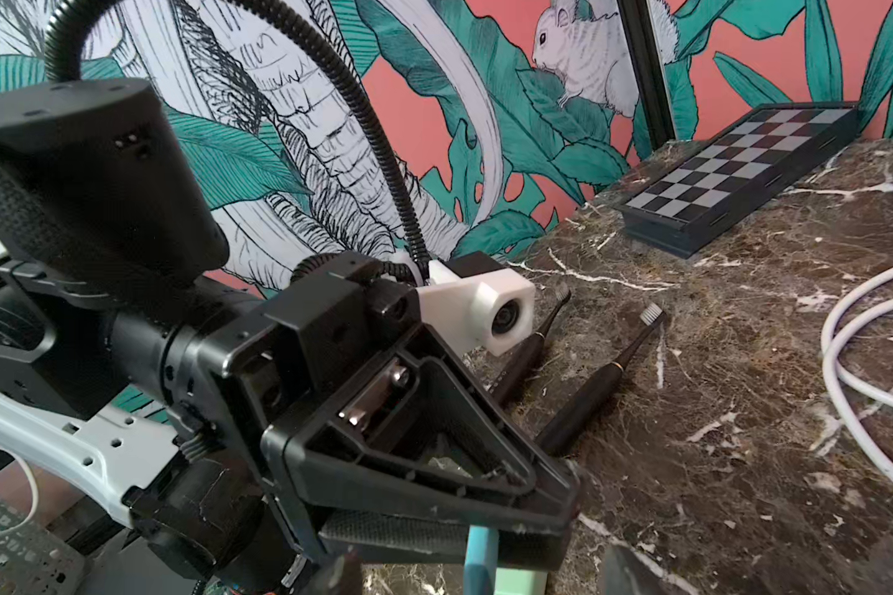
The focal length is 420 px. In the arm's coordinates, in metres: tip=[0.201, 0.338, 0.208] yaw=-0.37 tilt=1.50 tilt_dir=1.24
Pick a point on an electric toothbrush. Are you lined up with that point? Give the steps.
Electric toothbrush: at (588, 393)
Where the gripper would land if lowered vertically: below the picture
Offset right in the picture: about 0.025 m
Offset up in the picture: about 0.225 m
Picture right, in the arm's axes = (cos(yaw), sin(yaw)) = (cos(-0.37), sin(-0.37)) = (0.932, -0.362)
Picture up, in the arm's axes = (-sin(yaw), cos(yaw)) = (0.362, 0.932)
Move = offset right * picture right + offset up * picture up = 0.025 * (0.932, -0.362) + 0.225 * (0.362, 0.932) = (0.105, 0.201) m
New position = tip + move = (0.201, 0.338) + (0.105, 0.201) = (0.306, 0.539) m
Length of the move = sqrt(0.105^2 + 0.201^2) = 0.227 m
Lined up (within 0.02 m)? 0.227 >= 0.02, so no
